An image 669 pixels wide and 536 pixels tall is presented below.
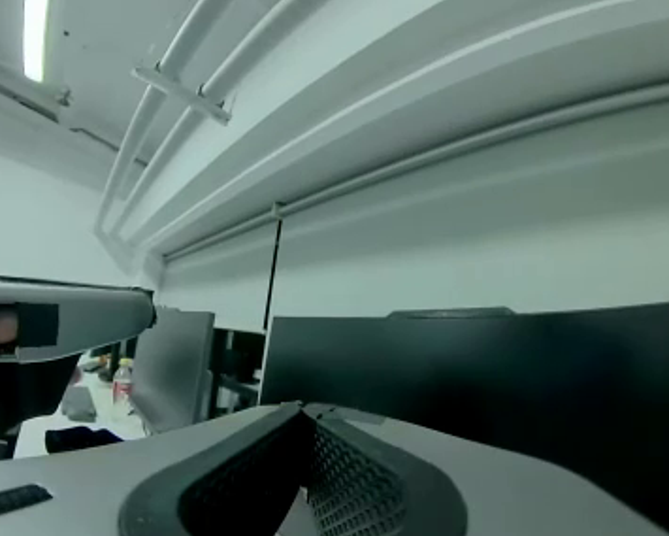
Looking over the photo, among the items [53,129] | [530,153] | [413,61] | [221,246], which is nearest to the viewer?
[530,153]

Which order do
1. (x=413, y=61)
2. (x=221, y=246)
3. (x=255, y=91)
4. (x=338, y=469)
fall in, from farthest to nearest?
(x=221, y=246) > (x=255, y=91) > (x=413, y=61) > (x=338, y=469)

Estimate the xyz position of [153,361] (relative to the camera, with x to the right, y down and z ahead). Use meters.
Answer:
(-0.479, 0.255, 0.656)

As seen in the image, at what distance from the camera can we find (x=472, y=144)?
29.86 inches

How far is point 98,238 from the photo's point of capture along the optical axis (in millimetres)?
2446

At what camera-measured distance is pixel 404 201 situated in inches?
35.33

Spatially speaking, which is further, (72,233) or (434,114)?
(72,233)

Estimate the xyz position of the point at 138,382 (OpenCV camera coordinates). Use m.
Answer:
(-0.579, 0.348, 0.706)

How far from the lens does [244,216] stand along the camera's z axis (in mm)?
1457

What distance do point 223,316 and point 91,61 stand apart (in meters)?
2.465

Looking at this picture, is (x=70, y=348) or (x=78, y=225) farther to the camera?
(x=78, y=225)

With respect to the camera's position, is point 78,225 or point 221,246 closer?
point 221,246

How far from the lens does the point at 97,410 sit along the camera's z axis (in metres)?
0.806

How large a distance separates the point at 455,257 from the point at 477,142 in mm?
343

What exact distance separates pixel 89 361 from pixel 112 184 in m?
1.206

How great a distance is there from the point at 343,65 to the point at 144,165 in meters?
3.217

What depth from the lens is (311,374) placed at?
34.3 cm

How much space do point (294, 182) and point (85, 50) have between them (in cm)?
233.4

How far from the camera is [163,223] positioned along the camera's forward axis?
6.843ft

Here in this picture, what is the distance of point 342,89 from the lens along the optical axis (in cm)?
89.0

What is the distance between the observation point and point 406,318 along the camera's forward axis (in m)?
0.288

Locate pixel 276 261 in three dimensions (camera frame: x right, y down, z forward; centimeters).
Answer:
(-26.3, -2.9, 126.6)

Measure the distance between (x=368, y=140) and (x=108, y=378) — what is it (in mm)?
1706
